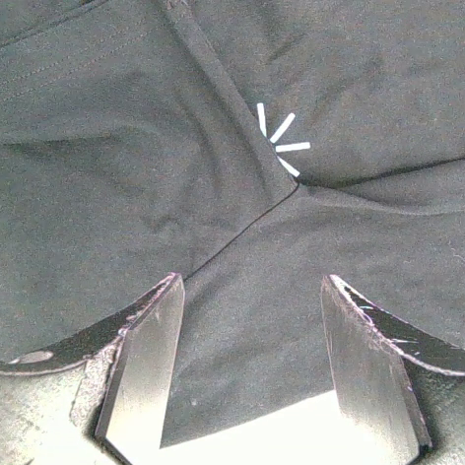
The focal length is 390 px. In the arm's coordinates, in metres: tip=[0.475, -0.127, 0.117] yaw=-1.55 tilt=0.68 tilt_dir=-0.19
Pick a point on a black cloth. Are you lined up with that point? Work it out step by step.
Black cloth: pixel (106, 162)
Where the gripper would land if lowered vertically: (228, 235)
Error right in the picture ~ -0.068 m
Error up in the picture ~ 0.046 m
Picture right, in the arm's axes = (cos(yaw), sin(yaw)) = (cos(-1.55), sin(-1.55)) = (0.021, -1.000)
Picture up, in the arm's axes = (-sin(yaw), cos(yaw)) = (1.000, 0.021)
Move = error right * picture right + error up * picture up = -0.068 * (0.021, -1.000) + 0.046 * (1.000, 0.021) = (0.045, 0.069) m
Goal = tip + move = (0.475, -0.127) + (0.045, 0.069) = (0.520, -0.058) m
Distance to move = sqrt(0.045**2 + 0.069**2) = 0.082 m
Lined up (within 0.02 m)? 0.082 >= 0.02, so no
